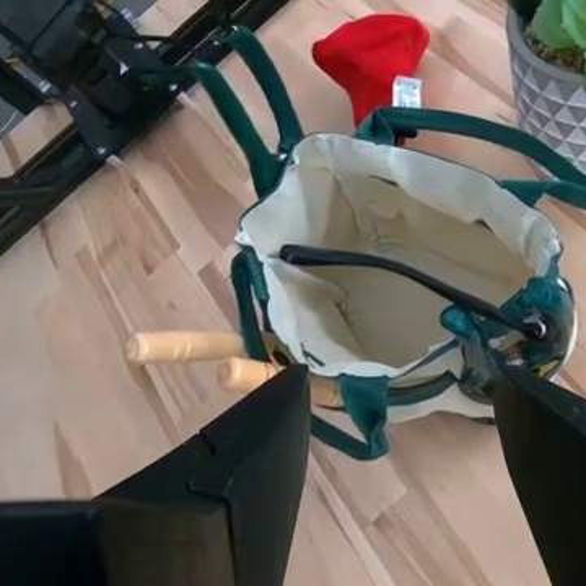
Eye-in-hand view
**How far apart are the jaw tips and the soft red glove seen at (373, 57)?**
Around 15.7 in to the soft red glove seen at (373, 57).

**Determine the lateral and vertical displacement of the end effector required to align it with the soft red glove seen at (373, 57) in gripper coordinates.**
Aligning the claw with the soft red glove seen at (373, 57) in the gripper's own frame takes 0.1 in to the left and 3.4 in up.

